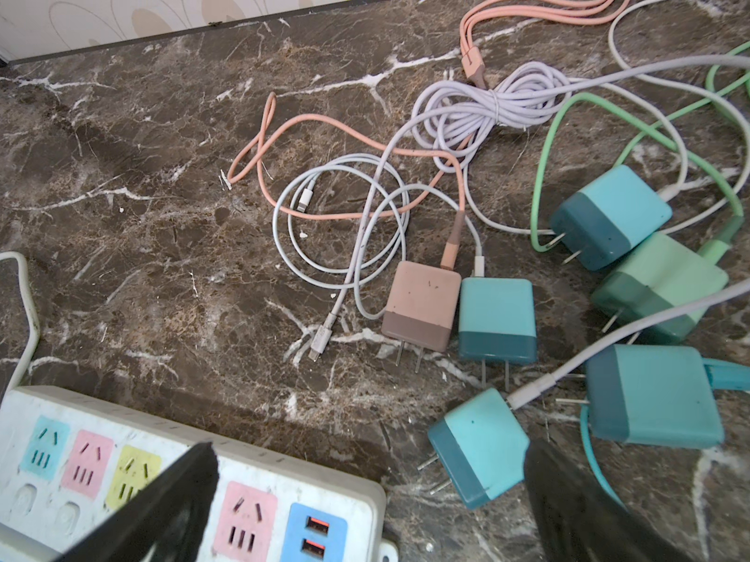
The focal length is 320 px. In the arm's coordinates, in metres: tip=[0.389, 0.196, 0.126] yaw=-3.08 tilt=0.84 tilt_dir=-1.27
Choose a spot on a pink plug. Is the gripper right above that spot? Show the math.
Pink plug: at (423, 312)
Going straight down, the gripper lands at: (413, 426)
Gap right in the image ≈ 0.013 m
Gap up in the image ≈ 0.061 m
Image right, in the arm's axes = (cos(yaw), sin(yaw)) = (cos(-3.08), sin(-3.08)) = (-0.998, -0.062)
Image up, in the arm's axes = (-sin(yaw), cos(yaw)) = (0.062, -0.998)
Move = gap right × image right + gap up × image up = 0.013 × (-0.998, -0.062) + 0.061 × (0.062, -0.998) = (-0.009, -0.062) m
Target = tip + move = (0.389, 0.196) + (-0.009, -0.062) = (0.380, 0.134) m
Length of the move = √((-0.009)² + (-0.062)²) = 0.063 m
Lined up (within 0.02 m)? 0.063 ≥ 0.02, so no
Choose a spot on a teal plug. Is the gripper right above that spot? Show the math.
Teal plug: at (478, 447)
Going straight down, the gripper lands at: (413, 426)
Gap right in the image ≈ 0.037 m
Gap up in the image ≈ -0.007 m
Image right, in the arm's axes = (cos(yaw), sin(yaw)) = (cos(-3.08), sin(-3.08)) = (-0.998, -0.062)
Image up, in the arm's axes = (-sin(yaw), cos(yaw)) = (0.062, -0.998)
Move = gap right × image right + gap up × image up = 0.037 × (-0.998, -0.062) + (-0.007) × (0.062, -0.998) = (-0.037, 0.005) m
Target = tip + move = (0.389, 0.196) + (-0.037, 0.005) = (0.352, 0.201) m
Length of the move = √((-0.037)² + 0.005²) = 0.037 m
Lined up (within 0.02 m)? 0.037 ≥ 0.02, so no
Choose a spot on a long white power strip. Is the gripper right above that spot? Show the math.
Long white power strip: at (204, 521)
Going straight down, the gripper lands at: (413, 426)
Gap right in the image ≈ -0.044 m
Gap up in the image ≈ -0.014 m
Image right, in the arm's axes = (cos(yaw), sin(yaw)) = (cos(-3.08), sin(-3.08)) = (-0.998, -0.062)
Image up, in the arm's axes = (-sin(yaw), cos(yaw)) = (0.062, -0.998)
Move = gap right × image right + gap up × image up = -0.044 × (-0.998, -0.062) + (-0.014) × (0.062, -0.998) = (0.043, 0.017) m
Target = tip + move = (0.389, 0.196) + (0.043, 0.017) = (0.432, 0.213) m
Length of the move = √(0.043² + 0.017²) = 0.046 m
Lined up (within 0.02 m)? 0.046 ≥ 0.02, so no
